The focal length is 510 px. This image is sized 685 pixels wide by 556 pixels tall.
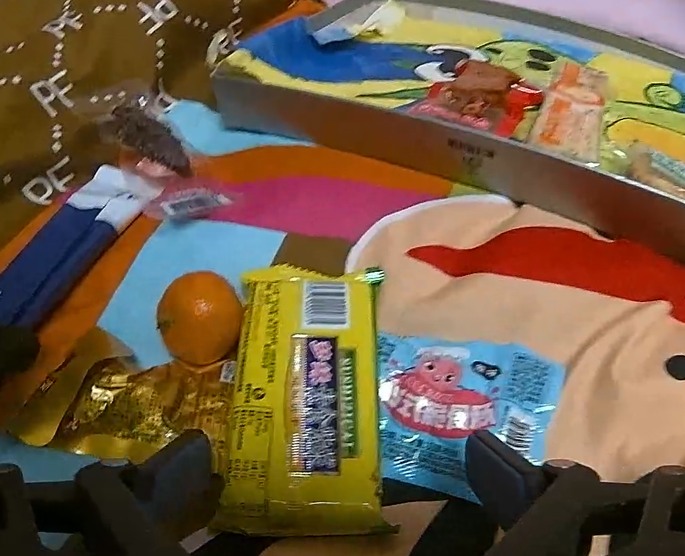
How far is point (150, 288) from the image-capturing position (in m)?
0.22

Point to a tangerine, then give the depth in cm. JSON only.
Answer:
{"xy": [198, 314], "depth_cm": 19.0}

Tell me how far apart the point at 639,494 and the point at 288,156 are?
248 millimetres

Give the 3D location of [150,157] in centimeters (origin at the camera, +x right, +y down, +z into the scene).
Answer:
(-10.3, -6.6, 25.9)

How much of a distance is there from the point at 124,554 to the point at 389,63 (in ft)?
1.26

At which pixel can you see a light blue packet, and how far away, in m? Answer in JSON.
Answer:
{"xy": [458, 399], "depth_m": 0.182}

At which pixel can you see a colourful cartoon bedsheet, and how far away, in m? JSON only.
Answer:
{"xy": [643, 391], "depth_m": 0.168}

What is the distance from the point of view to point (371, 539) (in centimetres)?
14.9

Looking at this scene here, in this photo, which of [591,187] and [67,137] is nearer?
[591,187]

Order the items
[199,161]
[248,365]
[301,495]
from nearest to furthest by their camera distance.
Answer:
1. [301,495]
2. [248,365]
3. [199,161]

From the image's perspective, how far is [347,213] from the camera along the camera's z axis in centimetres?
24.3

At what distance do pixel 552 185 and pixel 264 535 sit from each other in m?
0.20

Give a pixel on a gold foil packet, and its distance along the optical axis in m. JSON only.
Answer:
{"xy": [125, 412], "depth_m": 0.175}

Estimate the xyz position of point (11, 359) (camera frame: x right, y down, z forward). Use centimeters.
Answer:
(-12.0, 2.7, 15.8)

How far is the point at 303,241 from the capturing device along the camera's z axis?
23.4 cm

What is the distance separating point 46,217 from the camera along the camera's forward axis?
243 millimetres

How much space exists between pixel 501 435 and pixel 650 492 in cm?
9.9

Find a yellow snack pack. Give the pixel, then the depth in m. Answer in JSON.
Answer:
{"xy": [304, 404], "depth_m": 0.171}

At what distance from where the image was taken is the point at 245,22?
1.274ft

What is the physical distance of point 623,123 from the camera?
30.8 cm

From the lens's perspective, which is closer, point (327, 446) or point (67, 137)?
point (327, 446)

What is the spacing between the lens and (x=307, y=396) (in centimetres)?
17.3
